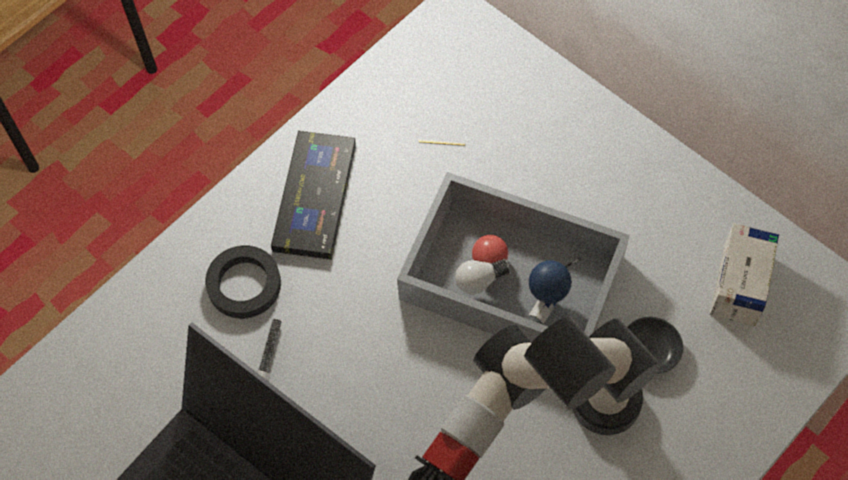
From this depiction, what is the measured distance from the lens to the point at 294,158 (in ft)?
6.961

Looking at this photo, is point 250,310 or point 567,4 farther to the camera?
point 567,4

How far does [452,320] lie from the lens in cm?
201.0

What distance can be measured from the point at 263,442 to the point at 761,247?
31.29 inches

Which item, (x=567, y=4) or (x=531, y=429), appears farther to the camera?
(x=567, y=4)

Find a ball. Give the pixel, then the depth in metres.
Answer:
(550, 282), 1.936 metres

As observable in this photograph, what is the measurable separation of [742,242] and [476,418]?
529mm

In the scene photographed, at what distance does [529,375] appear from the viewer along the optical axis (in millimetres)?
1683

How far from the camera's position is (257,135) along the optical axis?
124.27 inches

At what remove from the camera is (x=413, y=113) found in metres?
2.182

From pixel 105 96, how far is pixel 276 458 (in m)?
1.631

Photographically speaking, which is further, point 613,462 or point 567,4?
point 567,4

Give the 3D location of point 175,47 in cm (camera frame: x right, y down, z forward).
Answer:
(-62.3, -48.3, 328.0)

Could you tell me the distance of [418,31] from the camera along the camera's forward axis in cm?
225.8

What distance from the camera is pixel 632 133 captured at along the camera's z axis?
2155 millimetres

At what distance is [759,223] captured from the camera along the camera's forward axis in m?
2.074

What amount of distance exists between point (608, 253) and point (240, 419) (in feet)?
2.046

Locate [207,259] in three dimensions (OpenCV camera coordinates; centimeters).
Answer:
(-34.2, 3.1, 206.7)
